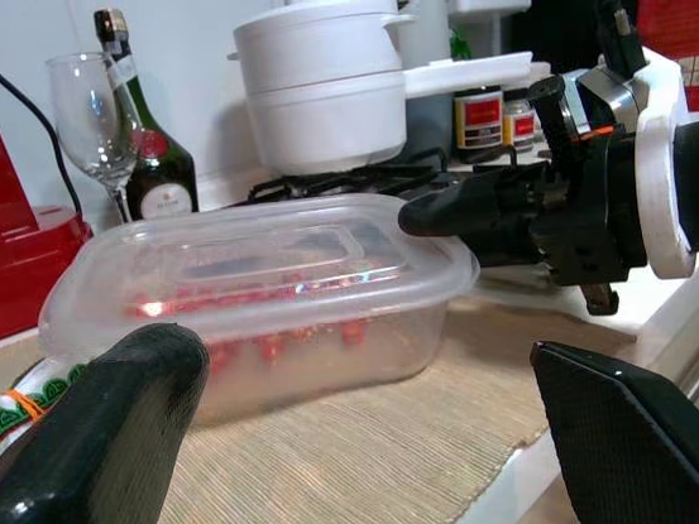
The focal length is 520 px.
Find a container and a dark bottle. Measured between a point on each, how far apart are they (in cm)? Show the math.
Container: at (309, 296), depth ≈ 21.6 cm
Dark bottle: at (159, 190), depth ≈ 53.5 cm
Gap in the image plane ≈ 19.9 cm
Depth gap = 53.5 - 21.6 = 31.9 cm
Total distance = √(gap in the image plane² + depth gap²) = √(19.9² + 31.9²) = 37.6 cm
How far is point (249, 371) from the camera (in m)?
0.22
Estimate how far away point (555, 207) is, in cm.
19.0
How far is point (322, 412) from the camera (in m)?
0.23
